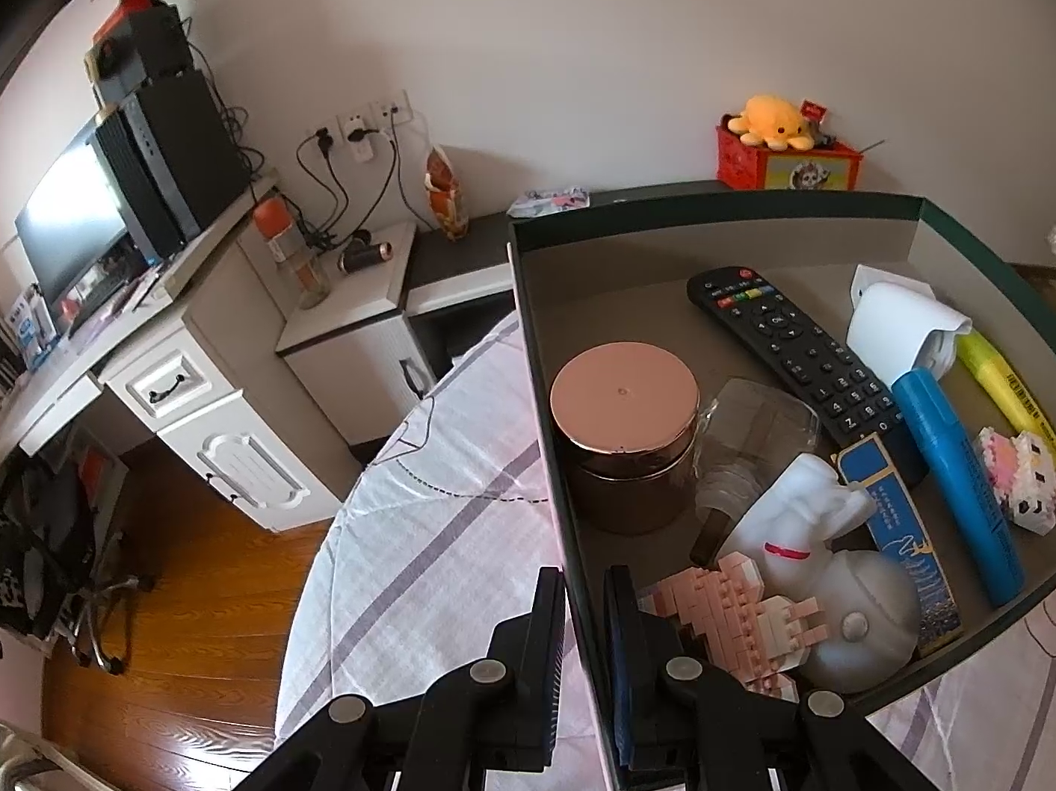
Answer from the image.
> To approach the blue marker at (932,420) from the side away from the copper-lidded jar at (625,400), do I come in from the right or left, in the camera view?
Right.
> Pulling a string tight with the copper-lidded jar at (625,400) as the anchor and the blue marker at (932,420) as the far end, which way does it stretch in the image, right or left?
Right.
